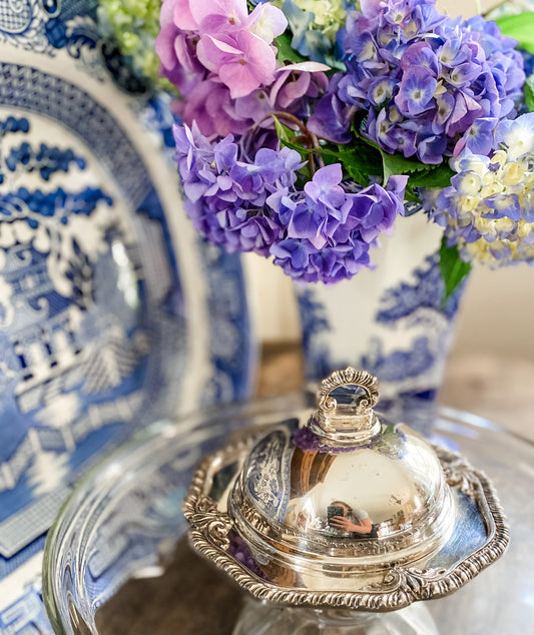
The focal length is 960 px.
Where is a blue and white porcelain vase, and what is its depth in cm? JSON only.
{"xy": [387, 319], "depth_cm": 76.6}
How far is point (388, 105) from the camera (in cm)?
56.2
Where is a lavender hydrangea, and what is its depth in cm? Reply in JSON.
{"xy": [283, 207], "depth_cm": 54.8}
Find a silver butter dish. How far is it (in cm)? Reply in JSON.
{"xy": [343, 509], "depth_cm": 55.0}
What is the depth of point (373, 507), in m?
0.551
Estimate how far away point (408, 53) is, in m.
0.545
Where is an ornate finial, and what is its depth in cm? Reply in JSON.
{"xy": [352, 412], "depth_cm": 57.6}
